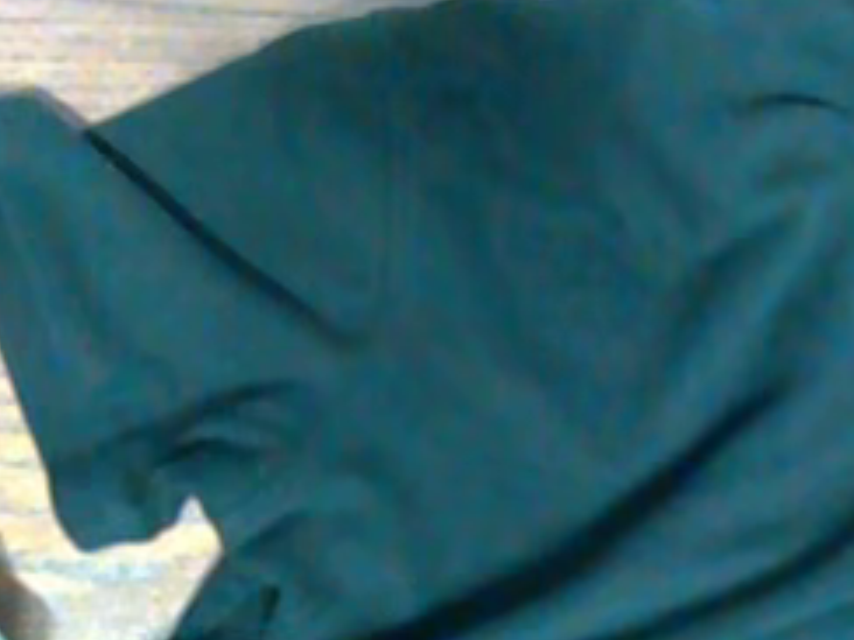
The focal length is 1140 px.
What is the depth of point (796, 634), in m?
0.403
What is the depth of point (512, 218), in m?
0.403
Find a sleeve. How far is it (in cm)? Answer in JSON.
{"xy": [176, 229], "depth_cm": 37.9}
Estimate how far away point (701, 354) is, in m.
0.410
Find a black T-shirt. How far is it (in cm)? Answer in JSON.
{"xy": [785, 396], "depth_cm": 41.4}
